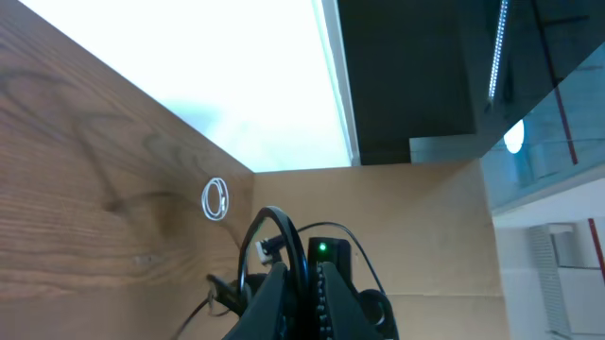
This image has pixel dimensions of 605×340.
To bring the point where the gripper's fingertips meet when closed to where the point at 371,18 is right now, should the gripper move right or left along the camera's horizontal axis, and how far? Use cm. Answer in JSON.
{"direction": "right", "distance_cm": 11.5}

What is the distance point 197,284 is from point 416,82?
703 mm

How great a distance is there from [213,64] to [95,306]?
0.415m

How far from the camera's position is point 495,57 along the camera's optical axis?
2.038 feet

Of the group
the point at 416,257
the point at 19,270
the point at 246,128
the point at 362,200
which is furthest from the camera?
the point at 362,200

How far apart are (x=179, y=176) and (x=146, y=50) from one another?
29.5 centimetres

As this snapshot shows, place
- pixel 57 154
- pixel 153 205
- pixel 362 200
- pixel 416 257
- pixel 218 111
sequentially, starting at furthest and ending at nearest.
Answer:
pixel 362 200 → pixel 416 257 → pixel 218 111 → pixel 153 205 → pixel 57 154

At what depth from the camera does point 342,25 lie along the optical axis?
53.2cm

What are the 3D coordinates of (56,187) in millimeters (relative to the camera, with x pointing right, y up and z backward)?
(-333, -23, -407)

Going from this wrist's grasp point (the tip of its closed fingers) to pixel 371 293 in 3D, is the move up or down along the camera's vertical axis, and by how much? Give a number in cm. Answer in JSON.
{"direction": "down", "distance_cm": 14.0}

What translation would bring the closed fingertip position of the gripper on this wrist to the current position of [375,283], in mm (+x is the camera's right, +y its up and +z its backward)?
(218, -314, -843)

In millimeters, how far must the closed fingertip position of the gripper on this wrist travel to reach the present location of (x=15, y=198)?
432

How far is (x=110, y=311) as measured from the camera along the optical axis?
482 mm

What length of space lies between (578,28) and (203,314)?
0.977m

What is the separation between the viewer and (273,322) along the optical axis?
61mm

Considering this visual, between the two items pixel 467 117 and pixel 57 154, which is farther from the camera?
pixel 467 117

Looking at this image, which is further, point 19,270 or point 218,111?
point 218,111

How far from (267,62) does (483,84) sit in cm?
52.6

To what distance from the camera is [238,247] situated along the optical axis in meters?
0.969

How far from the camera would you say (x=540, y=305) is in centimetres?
272.8

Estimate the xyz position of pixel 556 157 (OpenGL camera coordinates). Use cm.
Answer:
(184.1, 9.6, -222.3)

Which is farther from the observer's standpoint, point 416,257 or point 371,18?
point 416,257

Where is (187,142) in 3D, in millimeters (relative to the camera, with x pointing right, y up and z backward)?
(-276, 67, -722)

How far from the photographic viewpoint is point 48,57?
0.405 meters

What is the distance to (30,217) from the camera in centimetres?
37.5

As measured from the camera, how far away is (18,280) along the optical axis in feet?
1.179

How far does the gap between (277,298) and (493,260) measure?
101.3 cm
